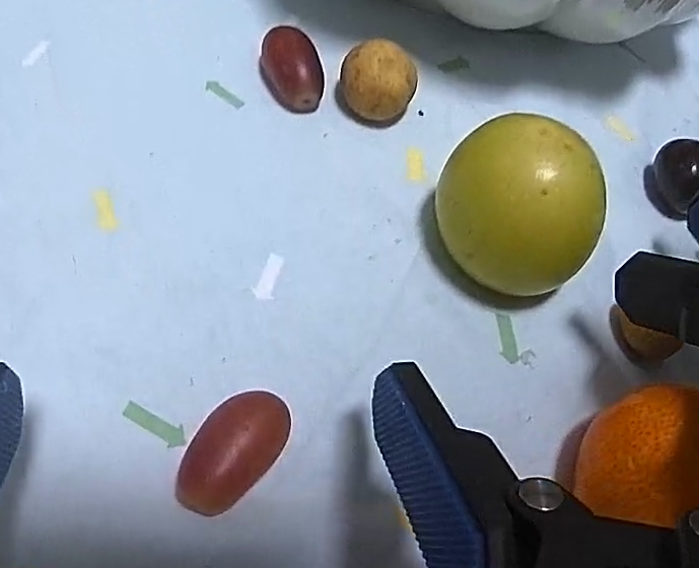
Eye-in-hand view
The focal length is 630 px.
**Question:** Find the distance between point (536, 338) and the camera.
**Answer:** About 16.9 centimetres

**Question:** Identify the one closer to the camera: point (671, 175) or point (477, 216).
**Answer:** Point (477, 216)

**Question:** What distance is point (301, 416) from the camera at?
**Answer:** About 14.6 centimetres

**Question:** Work out how far point (273, 433) is from the camera's viewpoint.
**Answer:** About 13.2 centimetres

**Question:** Please report how much more distance separates the camera from point (527, 465) than from point (634, 443).
**Answer:** About 2.2 centimetres

**Question:** Using depth, how far is point (301, 416) from point (536, 338)?
**Answer:** About 6.9 centimetres

